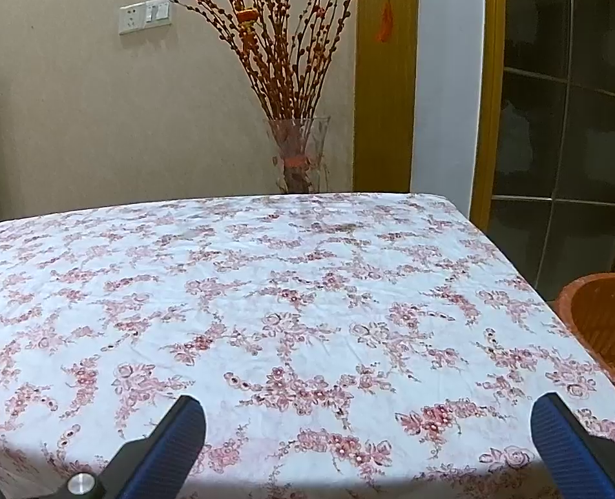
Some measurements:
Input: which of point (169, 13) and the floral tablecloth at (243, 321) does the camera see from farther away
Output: point (169, 13)
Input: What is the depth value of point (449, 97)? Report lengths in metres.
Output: 1.021
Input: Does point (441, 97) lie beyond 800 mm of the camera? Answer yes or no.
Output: yes
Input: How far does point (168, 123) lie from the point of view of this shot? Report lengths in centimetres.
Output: 107.3
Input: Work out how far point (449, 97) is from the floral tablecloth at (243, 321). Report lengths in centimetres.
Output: 95.0
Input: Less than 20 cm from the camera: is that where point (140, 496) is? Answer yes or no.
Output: yes
